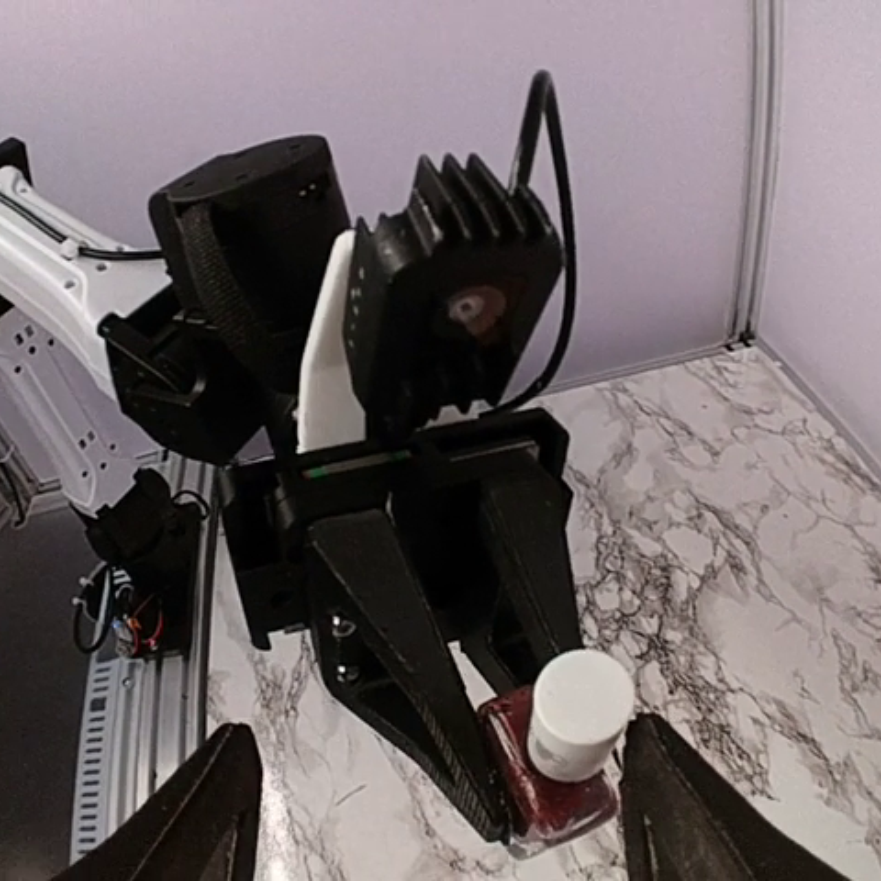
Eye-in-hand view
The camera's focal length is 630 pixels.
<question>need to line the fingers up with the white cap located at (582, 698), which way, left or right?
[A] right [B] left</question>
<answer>A</answer>
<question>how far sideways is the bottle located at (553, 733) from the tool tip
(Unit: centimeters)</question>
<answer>1.8 cm right</answer>
